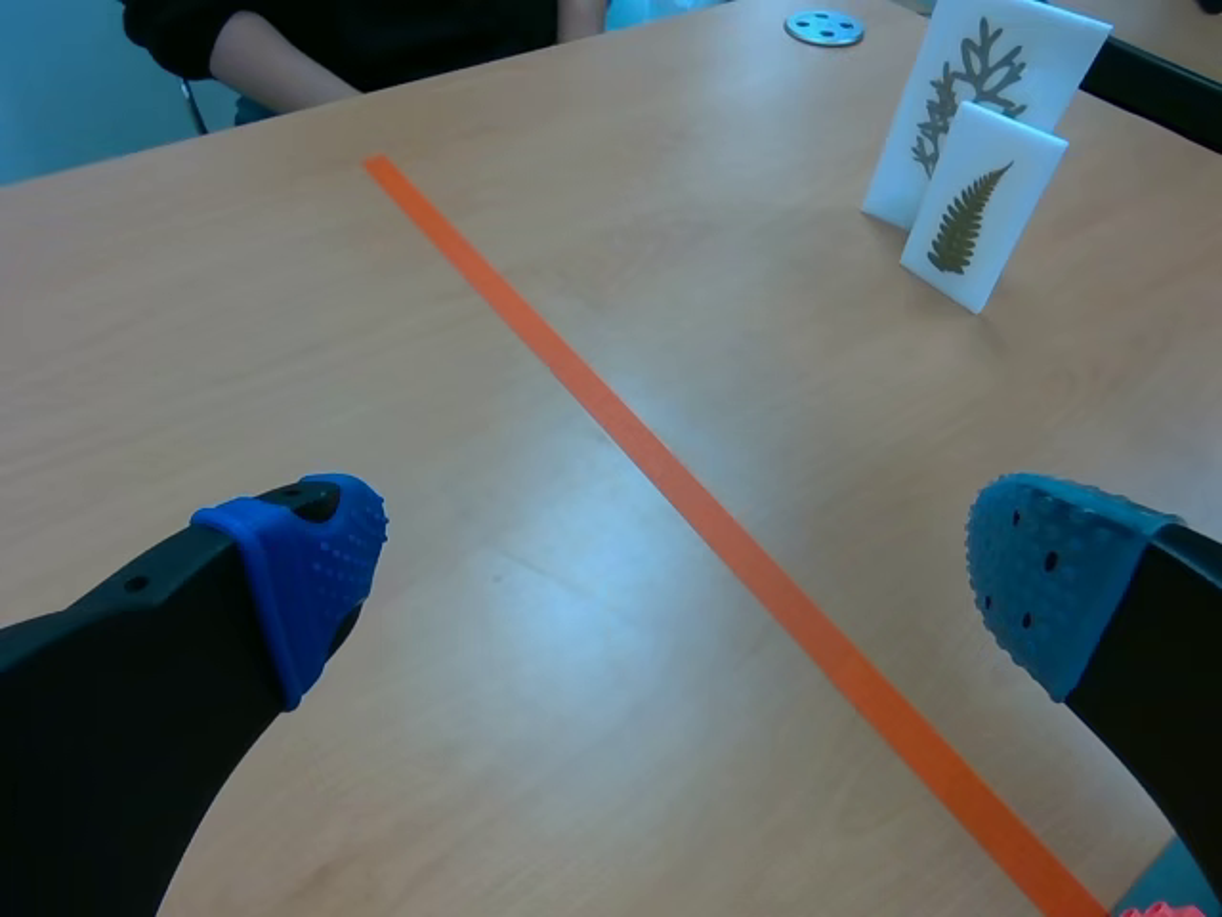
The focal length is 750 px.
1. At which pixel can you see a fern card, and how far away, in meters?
(974, 201), 0.436 m
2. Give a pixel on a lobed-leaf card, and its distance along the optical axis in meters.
(984, 75), 0.436 m
